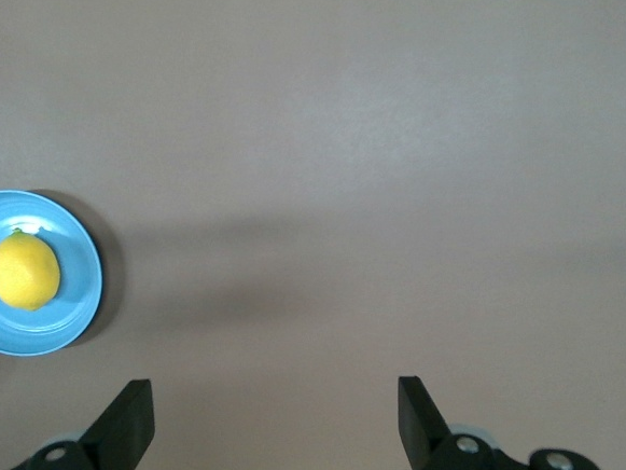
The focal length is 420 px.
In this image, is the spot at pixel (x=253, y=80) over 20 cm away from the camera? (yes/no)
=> yes
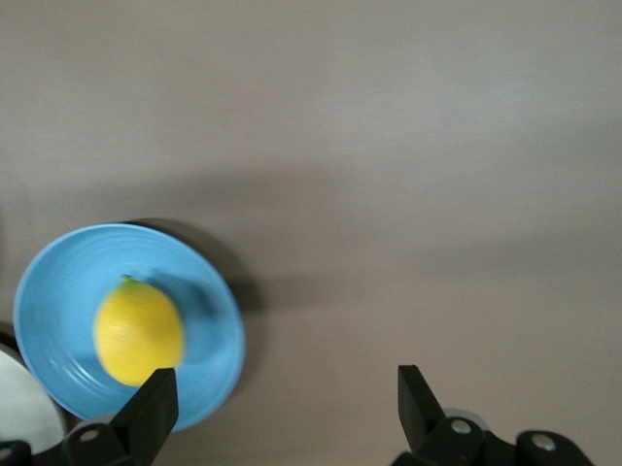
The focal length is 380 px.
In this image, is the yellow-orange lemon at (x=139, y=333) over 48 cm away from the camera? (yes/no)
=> no
